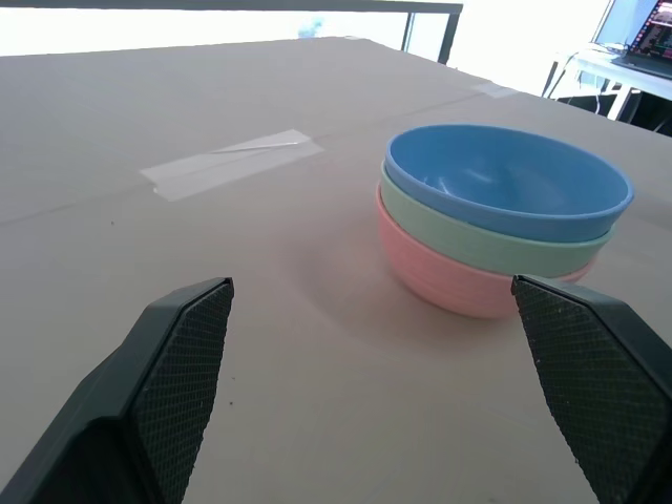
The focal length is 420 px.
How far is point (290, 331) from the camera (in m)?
0.233
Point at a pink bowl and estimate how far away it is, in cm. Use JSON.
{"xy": [446, 286], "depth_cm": 21.6}
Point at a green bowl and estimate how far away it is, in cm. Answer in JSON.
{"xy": [477, 244], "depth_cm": 19.9}
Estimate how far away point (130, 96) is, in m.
0.483
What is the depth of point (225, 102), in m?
0.502
